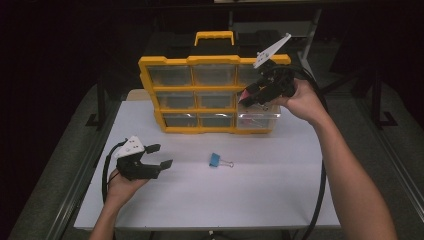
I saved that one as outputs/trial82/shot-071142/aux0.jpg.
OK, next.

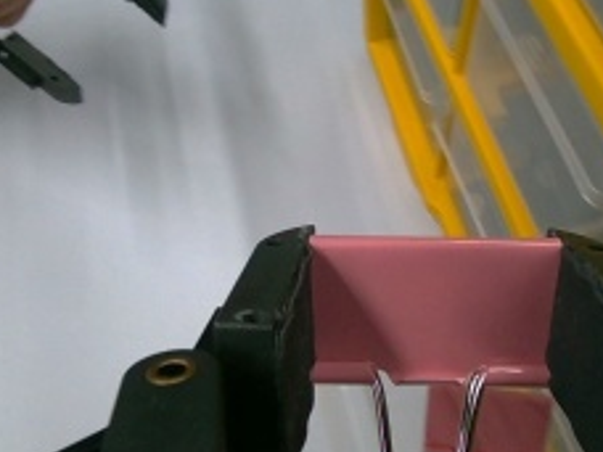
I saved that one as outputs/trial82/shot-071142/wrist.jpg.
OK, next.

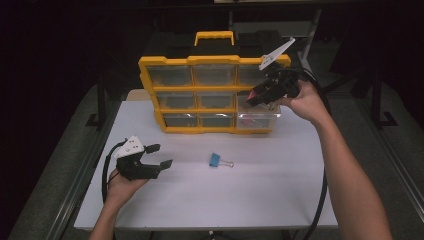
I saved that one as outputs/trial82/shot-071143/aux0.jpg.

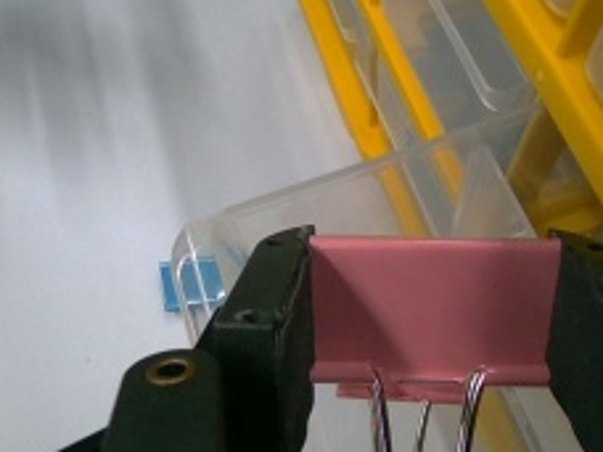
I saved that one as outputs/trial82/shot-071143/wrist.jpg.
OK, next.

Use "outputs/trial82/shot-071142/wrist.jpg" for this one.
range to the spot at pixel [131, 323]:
36.3 cm
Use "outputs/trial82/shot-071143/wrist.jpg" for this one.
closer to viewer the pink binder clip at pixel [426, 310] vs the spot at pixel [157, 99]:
The pink binder clip at pixel [426, 310]
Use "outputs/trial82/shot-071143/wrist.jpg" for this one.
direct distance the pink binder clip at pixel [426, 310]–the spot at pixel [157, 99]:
34.9 cm
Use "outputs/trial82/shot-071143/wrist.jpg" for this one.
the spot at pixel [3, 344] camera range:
33.9 cm
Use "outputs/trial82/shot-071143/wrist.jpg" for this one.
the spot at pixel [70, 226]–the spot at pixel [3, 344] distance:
7.6 cm
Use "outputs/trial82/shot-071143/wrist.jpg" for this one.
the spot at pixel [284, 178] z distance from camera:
36.8 cm
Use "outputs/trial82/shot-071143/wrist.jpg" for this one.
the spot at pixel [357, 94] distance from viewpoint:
35.9 cm
